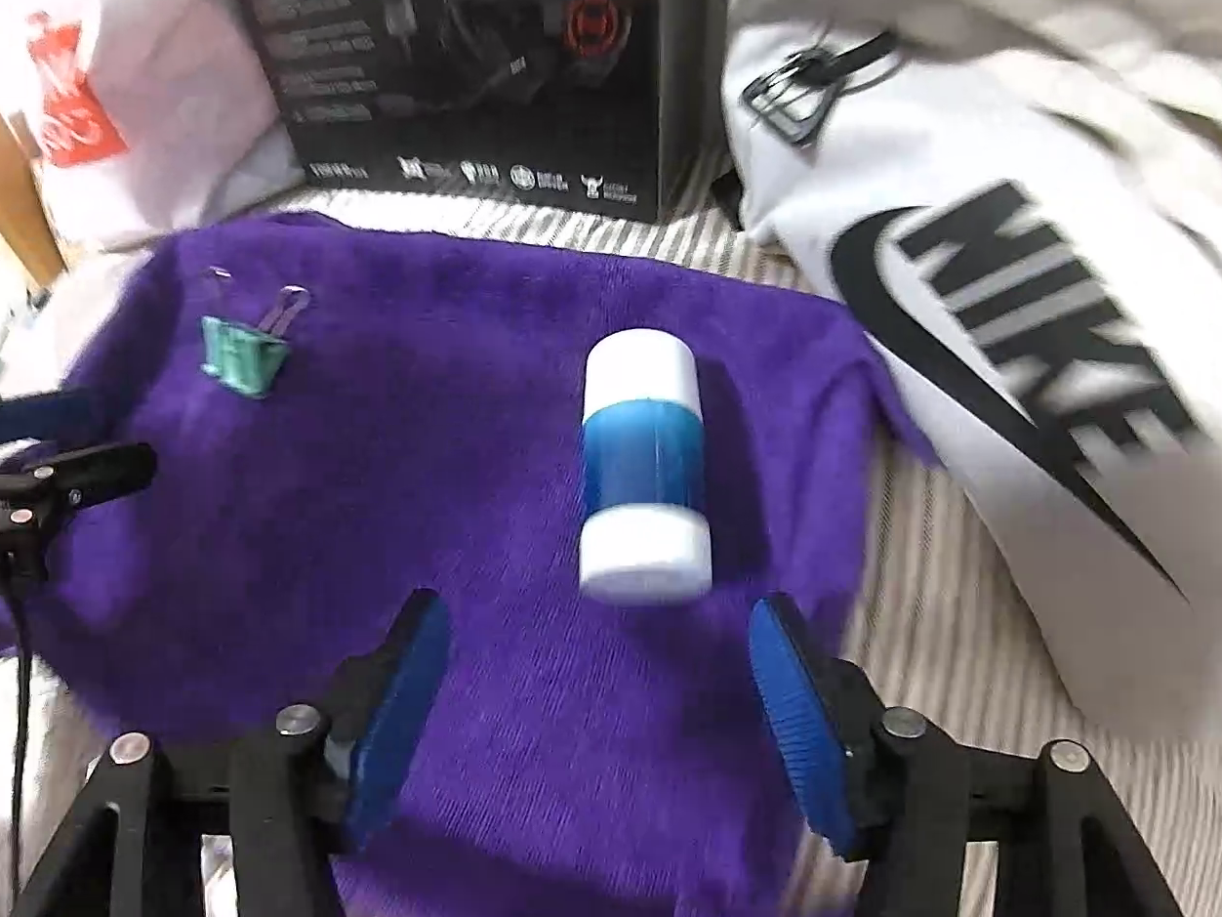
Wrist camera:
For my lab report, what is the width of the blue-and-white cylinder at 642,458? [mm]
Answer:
34 millimeters.
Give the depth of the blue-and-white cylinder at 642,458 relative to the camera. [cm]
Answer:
16.2 centimeters.
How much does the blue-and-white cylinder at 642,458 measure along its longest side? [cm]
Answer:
8.2 centimeters.
